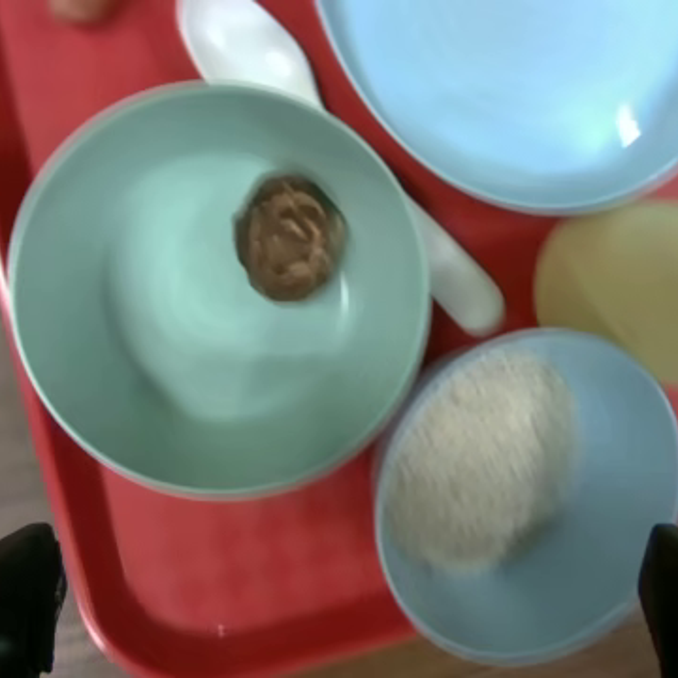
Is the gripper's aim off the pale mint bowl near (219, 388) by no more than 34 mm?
no

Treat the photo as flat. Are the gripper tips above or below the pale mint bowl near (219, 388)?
below

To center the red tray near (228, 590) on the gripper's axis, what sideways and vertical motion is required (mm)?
left: 50 / down: 121

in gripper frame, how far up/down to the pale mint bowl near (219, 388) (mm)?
down: 42

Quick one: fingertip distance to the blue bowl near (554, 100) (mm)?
208

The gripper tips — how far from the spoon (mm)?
173

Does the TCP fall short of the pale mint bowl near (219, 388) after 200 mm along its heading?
no

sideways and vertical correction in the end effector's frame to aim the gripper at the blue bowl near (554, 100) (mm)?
right: 78 / up: 51

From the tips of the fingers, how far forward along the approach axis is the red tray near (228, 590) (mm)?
100

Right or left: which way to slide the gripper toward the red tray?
left

